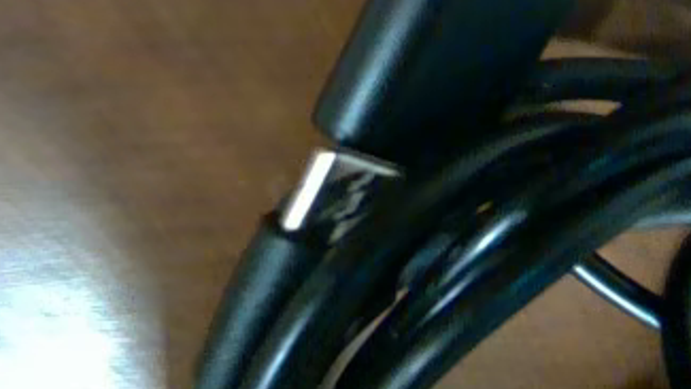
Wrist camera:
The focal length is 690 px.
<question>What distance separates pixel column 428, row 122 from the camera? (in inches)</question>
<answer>2.7 in or so.</answer>
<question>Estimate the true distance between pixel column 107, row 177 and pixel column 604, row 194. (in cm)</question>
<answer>Close to 5.1 cm.</answer>
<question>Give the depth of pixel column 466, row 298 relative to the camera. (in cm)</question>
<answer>Close to 7.2 cm.</answer>
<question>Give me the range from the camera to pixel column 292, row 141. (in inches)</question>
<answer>It's 3.0 in away.</answer>
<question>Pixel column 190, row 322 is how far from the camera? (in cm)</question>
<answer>Close to 8.6 cm.</answer>
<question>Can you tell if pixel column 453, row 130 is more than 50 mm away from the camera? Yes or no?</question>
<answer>Yes.</answer>
